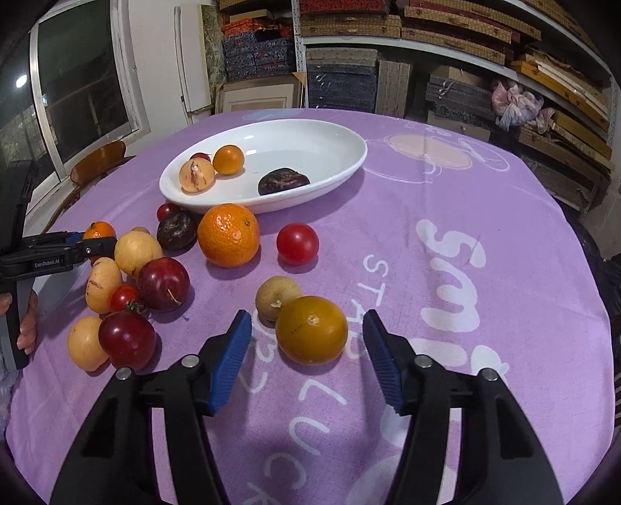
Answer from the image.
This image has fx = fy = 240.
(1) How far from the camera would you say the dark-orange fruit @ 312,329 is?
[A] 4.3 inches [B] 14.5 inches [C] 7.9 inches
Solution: A
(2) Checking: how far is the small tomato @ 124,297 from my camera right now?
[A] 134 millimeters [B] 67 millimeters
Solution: A
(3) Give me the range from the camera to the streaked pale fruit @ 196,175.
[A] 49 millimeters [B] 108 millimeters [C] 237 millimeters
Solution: C
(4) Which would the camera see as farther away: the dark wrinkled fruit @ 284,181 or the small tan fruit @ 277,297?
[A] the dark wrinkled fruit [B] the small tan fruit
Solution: A
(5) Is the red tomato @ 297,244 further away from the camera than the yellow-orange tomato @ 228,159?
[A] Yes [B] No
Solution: B
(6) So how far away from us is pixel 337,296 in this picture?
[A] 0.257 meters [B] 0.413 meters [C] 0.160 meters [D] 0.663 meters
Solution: C
